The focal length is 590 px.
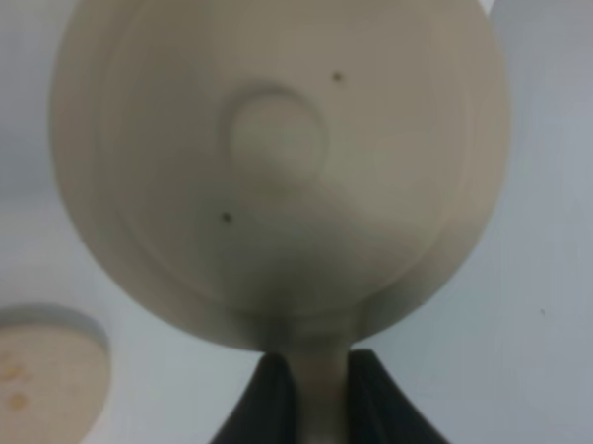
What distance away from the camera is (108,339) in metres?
0.26

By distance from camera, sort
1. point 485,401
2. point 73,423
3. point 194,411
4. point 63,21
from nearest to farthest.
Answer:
point 63,21
point 73,423
point 194,411
point 485,401

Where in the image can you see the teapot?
(283, 157)

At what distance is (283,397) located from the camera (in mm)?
97

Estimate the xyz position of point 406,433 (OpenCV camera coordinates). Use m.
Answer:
(0.015, 0.030, 0.084)

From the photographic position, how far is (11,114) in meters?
0.18

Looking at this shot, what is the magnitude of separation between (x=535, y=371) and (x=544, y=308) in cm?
5.0

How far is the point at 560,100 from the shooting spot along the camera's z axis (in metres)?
0.37

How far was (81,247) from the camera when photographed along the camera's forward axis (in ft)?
0.73

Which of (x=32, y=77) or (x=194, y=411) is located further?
(x=194, y=411)

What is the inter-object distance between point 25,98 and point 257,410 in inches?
5.25

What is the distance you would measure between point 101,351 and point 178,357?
0.190 ft

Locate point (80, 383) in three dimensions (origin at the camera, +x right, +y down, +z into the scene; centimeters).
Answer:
(-9.3, 7.0, 25.6)

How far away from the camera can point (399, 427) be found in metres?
0.09

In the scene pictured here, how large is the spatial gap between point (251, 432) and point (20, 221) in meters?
0.15

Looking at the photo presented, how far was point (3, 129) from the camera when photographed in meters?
0.18

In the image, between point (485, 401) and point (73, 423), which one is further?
point (485, 401)

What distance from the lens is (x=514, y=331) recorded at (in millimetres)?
417
